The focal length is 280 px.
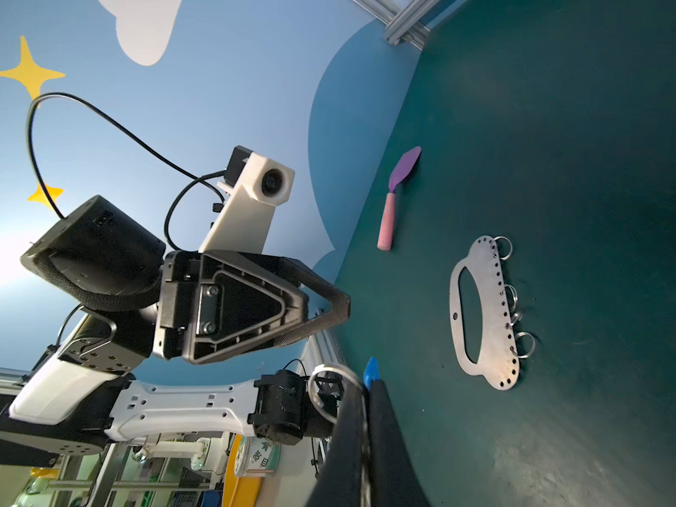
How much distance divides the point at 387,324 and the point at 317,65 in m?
0.570

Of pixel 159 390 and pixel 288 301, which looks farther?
pixel 159 390

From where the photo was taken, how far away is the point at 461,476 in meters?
0.279

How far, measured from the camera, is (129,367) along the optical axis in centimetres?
28.7

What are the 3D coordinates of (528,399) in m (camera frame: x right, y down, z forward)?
(0.162, 0.115, 0.236)

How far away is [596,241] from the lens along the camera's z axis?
8.39 inches

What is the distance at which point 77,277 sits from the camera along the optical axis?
0.216 metres

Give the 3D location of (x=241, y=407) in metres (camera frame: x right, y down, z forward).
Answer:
(-0.137, 0.208, 0.447)

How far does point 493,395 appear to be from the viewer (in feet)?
0.875

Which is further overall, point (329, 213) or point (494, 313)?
point (329, 213)

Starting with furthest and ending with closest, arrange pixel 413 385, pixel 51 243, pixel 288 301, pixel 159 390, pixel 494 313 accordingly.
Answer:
1. pixel 159 390
2. pixel 413 385
3. pixel 494 313
4. pixel 51 243
5. pixel 288 301

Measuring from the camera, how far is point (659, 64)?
0.646 feet

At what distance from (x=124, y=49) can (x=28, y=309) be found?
536mm

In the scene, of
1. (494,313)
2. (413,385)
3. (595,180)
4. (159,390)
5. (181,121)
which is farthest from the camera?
(181,121)

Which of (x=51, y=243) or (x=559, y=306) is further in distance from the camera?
(x=559, y=306)

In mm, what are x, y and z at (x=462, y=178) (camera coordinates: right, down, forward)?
(179, -102, 389)

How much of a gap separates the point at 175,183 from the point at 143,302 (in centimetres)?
48.5

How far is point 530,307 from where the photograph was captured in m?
0.252

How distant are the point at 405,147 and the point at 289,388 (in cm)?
48.2

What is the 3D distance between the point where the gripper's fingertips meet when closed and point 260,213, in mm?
161

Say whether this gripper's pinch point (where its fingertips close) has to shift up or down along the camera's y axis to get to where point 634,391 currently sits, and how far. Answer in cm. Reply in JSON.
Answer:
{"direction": "down", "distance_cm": 4.1}

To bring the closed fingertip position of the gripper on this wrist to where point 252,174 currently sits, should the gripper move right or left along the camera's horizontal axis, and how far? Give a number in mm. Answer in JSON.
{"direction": "left", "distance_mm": 67}

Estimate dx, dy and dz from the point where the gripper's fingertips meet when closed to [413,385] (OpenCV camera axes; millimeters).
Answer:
(92, 115, 275)

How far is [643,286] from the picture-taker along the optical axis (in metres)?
0.181

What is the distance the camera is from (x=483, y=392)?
27.7 cm

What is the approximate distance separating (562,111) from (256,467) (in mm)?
865

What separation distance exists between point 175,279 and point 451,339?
286mm
